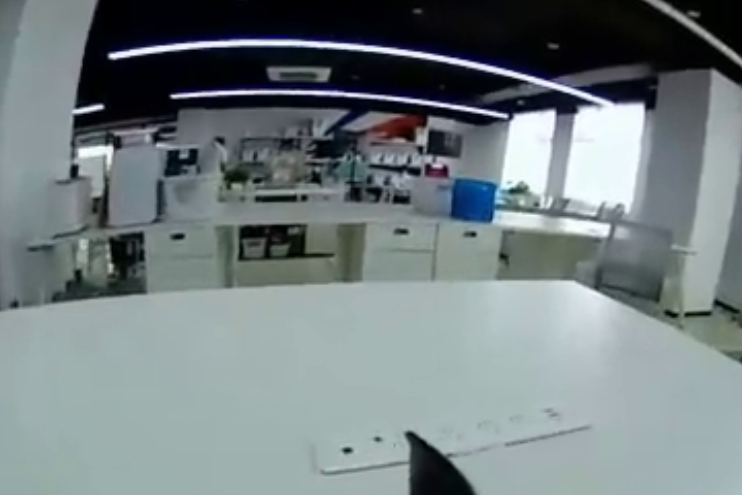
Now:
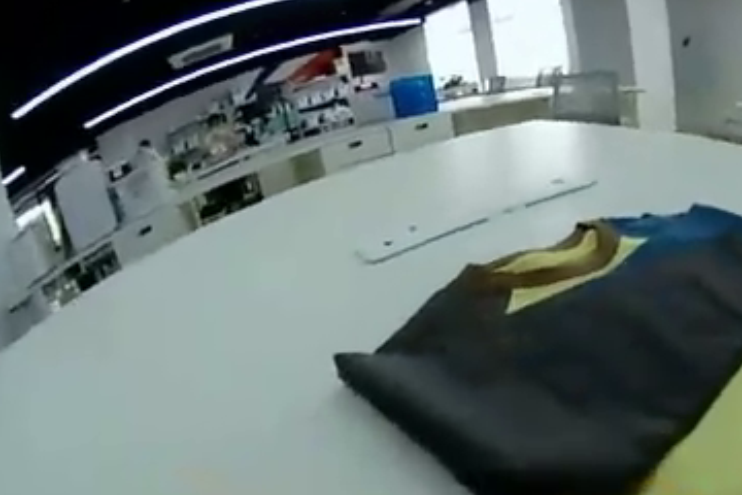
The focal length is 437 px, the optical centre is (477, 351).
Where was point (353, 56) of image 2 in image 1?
[433, 133]
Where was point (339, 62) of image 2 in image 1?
[420, 132]
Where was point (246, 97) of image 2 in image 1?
[324, 134]
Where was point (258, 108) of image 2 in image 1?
[332, 148]
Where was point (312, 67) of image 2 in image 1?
[394, 126]
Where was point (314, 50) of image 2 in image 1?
[401, 111]
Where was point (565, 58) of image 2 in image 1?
[630, 198]
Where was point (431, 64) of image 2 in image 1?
[505, 164]
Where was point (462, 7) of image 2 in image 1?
[550, 116]
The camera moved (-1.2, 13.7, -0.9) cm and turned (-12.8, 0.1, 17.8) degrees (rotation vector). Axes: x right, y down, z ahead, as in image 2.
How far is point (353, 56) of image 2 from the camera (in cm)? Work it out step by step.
Match in image 1: (433, 133)
Lens distortion: too large to triangulate
Depth by eye ≈ 428.0 cm
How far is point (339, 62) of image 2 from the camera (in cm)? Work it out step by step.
Match in image 1: (420, 132)
Lens distortion: too large to triangulate
Depth by eye ≈ 552.0 cm
